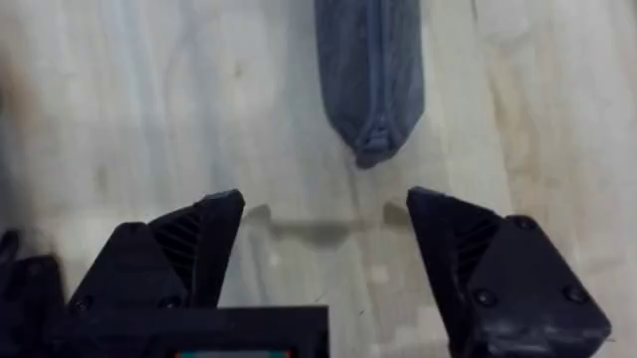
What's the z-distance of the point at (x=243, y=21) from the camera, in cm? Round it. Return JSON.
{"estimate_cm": 31}
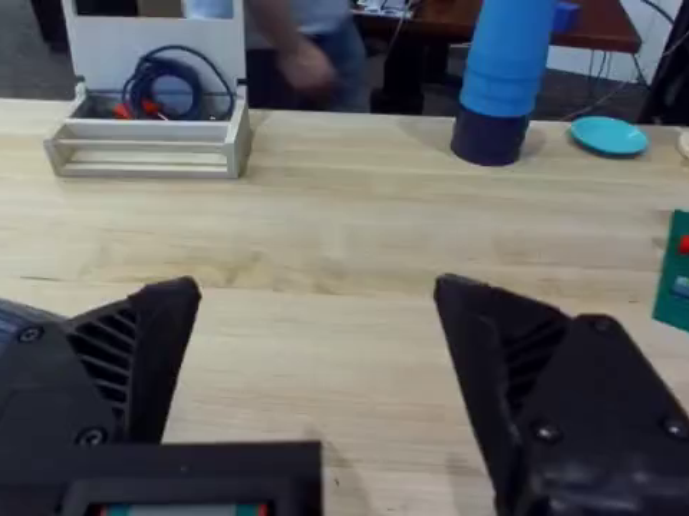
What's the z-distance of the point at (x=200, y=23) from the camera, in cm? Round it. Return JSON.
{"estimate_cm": 53}
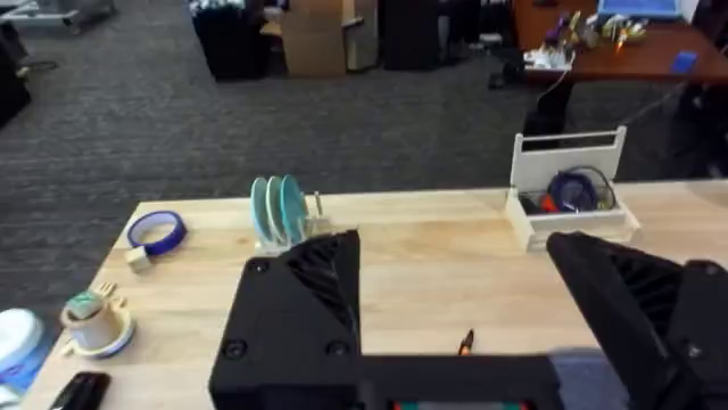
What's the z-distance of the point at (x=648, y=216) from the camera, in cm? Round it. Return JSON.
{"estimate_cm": 74}
